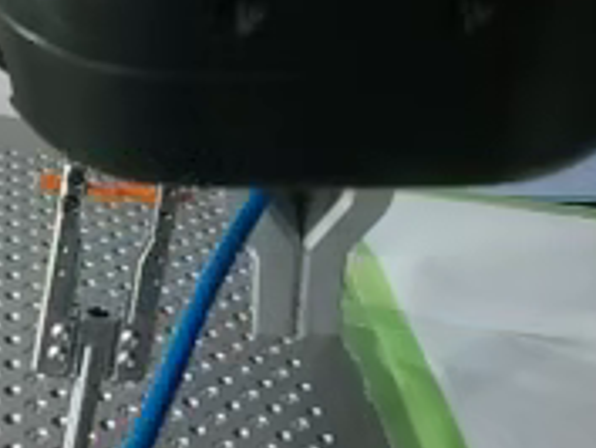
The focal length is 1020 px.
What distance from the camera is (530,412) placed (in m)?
0.542

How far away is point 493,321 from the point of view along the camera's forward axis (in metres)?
0.626

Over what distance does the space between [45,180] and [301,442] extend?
27.3 cm

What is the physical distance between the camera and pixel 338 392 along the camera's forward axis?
502 mm

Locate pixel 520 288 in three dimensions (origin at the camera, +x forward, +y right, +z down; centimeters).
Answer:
(68.1, 14.5, 4.2)

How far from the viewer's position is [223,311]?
54.4 centimetres

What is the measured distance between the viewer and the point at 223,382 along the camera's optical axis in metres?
0.486

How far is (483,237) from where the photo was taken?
2.434 ft

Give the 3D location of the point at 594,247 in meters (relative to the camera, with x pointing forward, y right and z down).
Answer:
(0.787, 0.221, 0.018)

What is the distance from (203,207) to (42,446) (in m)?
0.272

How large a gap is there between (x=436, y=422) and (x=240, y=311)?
0.393 ft

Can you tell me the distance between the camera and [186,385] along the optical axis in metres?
0.472

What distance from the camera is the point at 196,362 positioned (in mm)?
493

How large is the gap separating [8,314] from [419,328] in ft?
0.761

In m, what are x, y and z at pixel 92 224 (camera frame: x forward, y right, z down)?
(0.599, -0.122, 0.000)

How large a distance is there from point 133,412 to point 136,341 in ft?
0.559

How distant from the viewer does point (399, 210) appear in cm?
74.5
